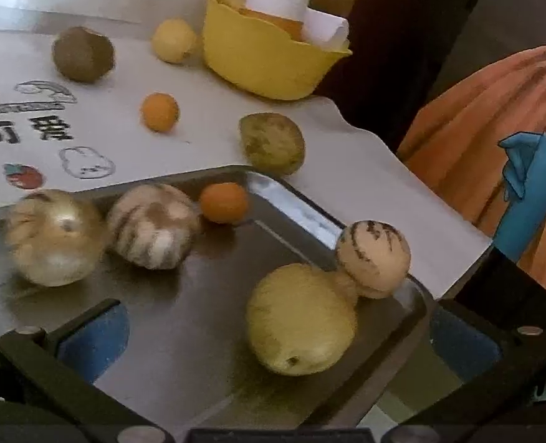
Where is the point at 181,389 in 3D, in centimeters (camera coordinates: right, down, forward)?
(-4.4, 8.0, 21.0)

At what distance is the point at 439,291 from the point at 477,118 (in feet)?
1.543

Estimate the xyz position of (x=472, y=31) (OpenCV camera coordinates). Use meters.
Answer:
(0.346, -0.324, 0.707)

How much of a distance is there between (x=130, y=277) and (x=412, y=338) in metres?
0.177

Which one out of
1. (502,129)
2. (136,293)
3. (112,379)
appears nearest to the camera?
(112,379)

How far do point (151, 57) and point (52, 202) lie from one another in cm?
39.1

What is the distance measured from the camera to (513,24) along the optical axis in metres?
0.658

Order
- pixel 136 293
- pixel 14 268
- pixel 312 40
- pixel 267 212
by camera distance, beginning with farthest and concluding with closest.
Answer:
pixel 312 40
pixel 267 212
pixel 136 293
pixel 14 268

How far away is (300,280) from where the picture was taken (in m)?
0.229

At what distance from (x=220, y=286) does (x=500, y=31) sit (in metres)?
0.677

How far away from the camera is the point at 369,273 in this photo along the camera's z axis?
29.9cm

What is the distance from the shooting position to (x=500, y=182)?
0.735m

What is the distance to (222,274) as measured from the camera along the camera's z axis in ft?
0.948

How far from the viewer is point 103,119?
0.380 m

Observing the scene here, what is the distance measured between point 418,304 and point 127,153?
0.250 metres

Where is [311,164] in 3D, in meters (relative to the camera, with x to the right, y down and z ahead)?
(0.041, -0.059, 0.484)

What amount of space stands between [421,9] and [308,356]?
74.8 centimetres

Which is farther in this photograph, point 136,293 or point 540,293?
point 540,293

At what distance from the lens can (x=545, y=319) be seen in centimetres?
71.9

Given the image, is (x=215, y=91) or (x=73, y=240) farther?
(x=215, y=91)

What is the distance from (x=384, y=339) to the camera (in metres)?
0.291

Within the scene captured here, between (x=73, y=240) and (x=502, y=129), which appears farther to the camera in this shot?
(x=502, y=129)

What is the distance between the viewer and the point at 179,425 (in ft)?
0.632
